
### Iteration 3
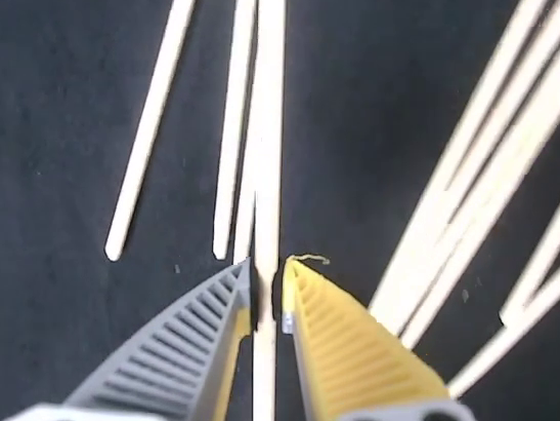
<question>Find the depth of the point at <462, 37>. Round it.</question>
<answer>The point at <462, 37> is at a depth of 17 cm.</answer>
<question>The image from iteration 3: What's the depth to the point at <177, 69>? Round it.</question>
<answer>In camera coordinates, the point at <177, 69> has a depth of 18 cm.</answer>

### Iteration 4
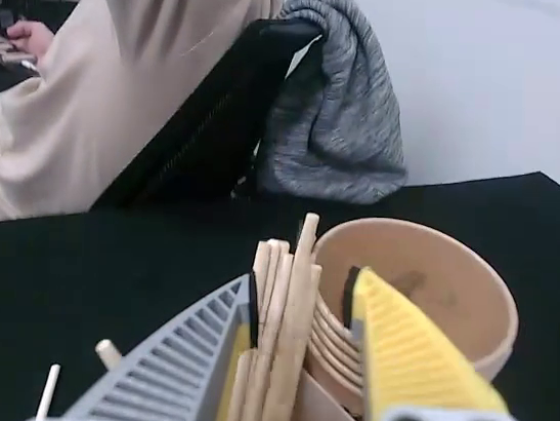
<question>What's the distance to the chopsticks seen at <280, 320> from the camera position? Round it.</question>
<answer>The distance between the camera and the chopsticks seen at <280, 320> comes out to 17 cm.</answer>
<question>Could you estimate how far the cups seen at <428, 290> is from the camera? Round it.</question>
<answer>Seen from the camera, the cups seen at <428, 290> lie at a depth of 21 cm.</answer>
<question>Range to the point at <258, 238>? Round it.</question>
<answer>Looking through the camera, the point at <258, 238> is about 44 cm away.</answer>

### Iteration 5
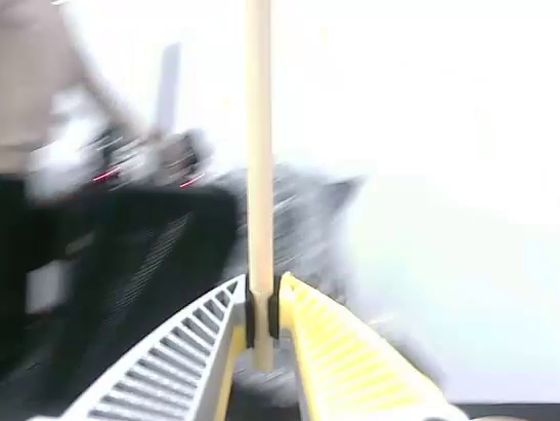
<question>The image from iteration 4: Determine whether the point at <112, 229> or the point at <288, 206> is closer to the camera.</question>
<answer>Measured from the camera, the closer of the point at <112, 229> and the point at <288, 206> is the point at <112, 229>.</answer>
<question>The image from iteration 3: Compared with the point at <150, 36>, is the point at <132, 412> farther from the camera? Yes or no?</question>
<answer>no</answer>
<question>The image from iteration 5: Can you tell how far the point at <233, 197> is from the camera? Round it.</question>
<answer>The range from the camera to the point at <233, 197> is 58 cm.</answer>
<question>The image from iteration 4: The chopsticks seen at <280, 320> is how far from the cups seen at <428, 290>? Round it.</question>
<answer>The distance from the cups seen at <428, 290> to the chopsticks seen at <280, 320> is 8 cm.</answer>
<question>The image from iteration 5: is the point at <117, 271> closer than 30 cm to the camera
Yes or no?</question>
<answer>no</answer>
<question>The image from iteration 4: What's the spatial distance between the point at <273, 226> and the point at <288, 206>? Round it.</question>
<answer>Measured in 3D, the distance from the point at <273, 226> to the point at <288, 206> is 4 cm.</answer>
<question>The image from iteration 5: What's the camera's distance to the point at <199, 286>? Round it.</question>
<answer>Looking through the camera, the point at <199, 286> is about 57 cm away.</answer>
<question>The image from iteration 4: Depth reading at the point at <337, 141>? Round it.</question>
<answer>Relative to the camera, the point at <337, 141> sits at a depth of 52 cm.</answer>
